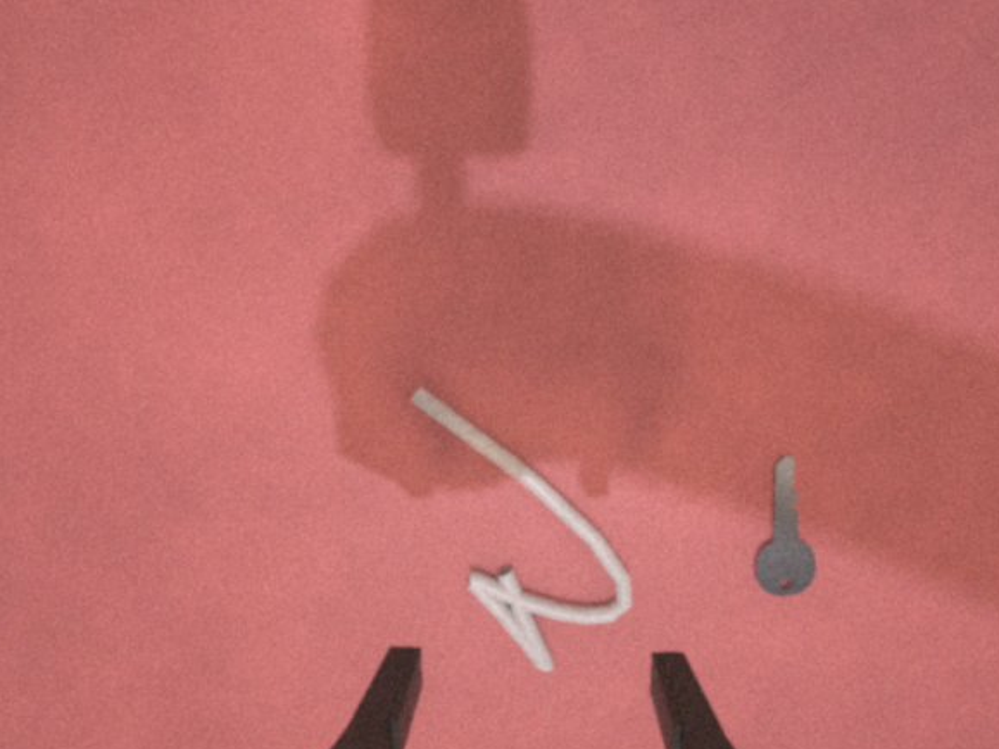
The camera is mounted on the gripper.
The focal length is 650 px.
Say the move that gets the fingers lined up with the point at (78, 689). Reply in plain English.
You'd go 16.7 cm left and 6.0 cm down.
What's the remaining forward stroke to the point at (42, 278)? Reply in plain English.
Looks like 7.8 cm.
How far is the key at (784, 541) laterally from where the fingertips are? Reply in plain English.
Estimate: 8.7 cm right.
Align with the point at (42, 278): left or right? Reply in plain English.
Confirmed: left.
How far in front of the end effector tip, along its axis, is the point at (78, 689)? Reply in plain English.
About 7.6 cm.
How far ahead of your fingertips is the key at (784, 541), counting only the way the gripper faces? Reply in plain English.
Around 8.4 cm forward.
